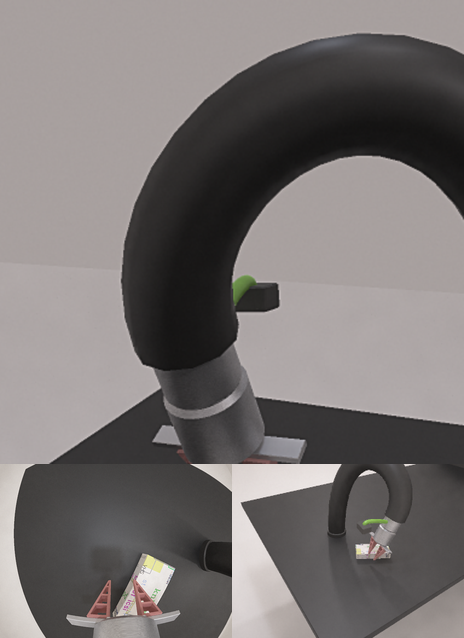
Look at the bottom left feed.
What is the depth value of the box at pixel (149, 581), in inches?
Around 6.5 in.
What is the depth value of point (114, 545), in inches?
Around 7.2 in.
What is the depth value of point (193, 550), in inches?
Around 7.9 in.
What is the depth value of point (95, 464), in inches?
Around 6.6 in.
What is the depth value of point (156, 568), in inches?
Around 6.5 in.
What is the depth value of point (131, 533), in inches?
Around 7.2 in.
